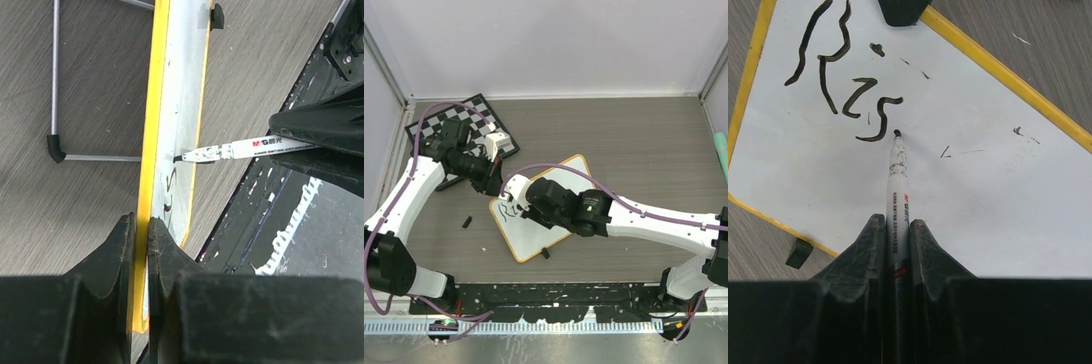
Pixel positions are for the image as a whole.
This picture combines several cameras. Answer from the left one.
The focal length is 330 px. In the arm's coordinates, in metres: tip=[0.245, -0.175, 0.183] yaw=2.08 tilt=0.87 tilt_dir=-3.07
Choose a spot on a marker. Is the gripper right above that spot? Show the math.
Marker: at (248, 146)
Going straight down, the gripper lands at: (59, 185)
Gap right in the picture ≈ 0.067 m
Gap up in the picture ≈ 0.035 m
Picture right, in the arm's axes = (cos(yaw), sin(yaw)) = (cos(2.08), sin(2.08)) = (-0.487, 0.873)
Picture up, in the arm's axes = (-sin(yaw), cos(yaw)) = (-0.873, -0.487)
Move = gap right * picture right + gap up * picture up = 0.067 * (-0.487, 0.873) + 0.035 * (-0.873, -0.487) = (-0.063, 0.041) m
New position = tip + move = (0.245, -0.175) + (-0.063, 0.041) = (0.182, -0.134) m
Length of the move = sqrt((-0.063)^2 + 0.041^2) = 0.075 m
Lined up (within 0.02 m)? 0.075 >= 0.02, so no
